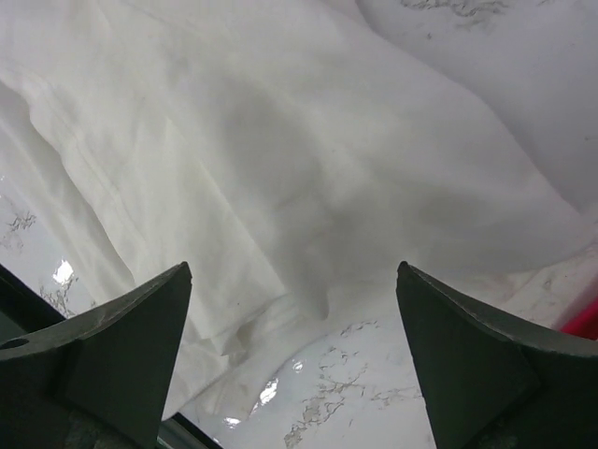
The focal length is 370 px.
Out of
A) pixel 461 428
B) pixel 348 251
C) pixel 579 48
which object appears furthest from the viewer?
pixel 348 251

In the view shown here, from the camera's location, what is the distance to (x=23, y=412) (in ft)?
0.199

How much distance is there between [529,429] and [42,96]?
0.248m

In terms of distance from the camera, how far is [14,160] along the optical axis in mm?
217

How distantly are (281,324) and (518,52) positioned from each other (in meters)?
0.179

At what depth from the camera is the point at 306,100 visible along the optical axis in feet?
0.536

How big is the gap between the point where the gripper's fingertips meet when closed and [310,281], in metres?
0.054

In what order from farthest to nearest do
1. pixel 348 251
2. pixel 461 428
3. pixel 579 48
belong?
1. pixel 348 251
2. pixel 579 48
3. pixel 461 428

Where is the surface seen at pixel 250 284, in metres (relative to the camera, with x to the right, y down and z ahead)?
(-0.027, 0.035, 0.213)

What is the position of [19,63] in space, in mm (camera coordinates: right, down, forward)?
(-148, -86, 192)

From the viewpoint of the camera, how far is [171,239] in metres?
0.215

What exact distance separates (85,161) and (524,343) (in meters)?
0.222

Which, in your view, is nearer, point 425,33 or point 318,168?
point 425,33

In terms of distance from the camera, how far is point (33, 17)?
0.594 feet

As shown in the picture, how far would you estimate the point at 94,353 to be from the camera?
81mm

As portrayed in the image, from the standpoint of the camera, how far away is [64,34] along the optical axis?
181mm

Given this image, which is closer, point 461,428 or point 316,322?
point 461,428

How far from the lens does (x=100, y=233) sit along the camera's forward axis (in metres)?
0.224

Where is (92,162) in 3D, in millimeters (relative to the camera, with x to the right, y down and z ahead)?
(-117, -36, 206)

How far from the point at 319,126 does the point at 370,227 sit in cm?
5.4

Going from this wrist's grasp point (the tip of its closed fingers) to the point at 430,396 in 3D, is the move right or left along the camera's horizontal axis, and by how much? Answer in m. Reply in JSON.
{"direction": "right", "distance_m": 0.045}

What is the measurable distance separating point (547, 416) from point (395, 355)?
0.156 metres

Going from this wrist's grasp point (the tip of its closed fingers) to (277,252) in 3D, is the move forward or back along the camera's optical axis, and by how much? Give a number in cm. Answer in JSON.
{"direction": "forward", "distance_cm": 4.4}

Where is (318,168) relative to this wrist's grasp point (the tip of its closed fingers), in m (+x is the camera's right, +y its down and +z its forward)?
(0.012, -0.048, 0.027)

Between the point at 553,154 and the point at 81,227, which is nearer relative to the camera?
the point at 553,154

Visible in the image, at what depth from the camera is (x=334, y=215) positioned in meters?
0.182

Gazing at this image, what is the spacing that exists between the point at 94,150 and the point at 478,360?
20.9cm
